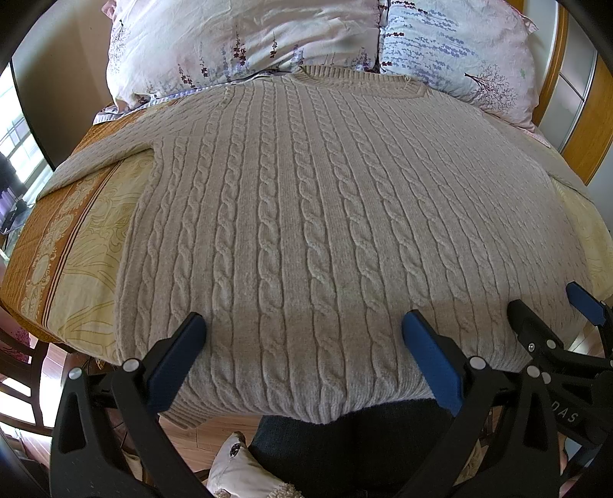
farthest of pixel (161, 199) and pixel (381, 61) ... pixel (381, 61)
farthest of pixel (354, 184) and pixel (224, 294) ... pixel (354, 184)
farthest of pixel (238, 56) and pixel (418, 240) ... pixel (238, 56)
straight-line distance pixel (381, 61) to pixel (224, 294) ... 17 inches
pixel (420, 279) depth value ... 5 inches
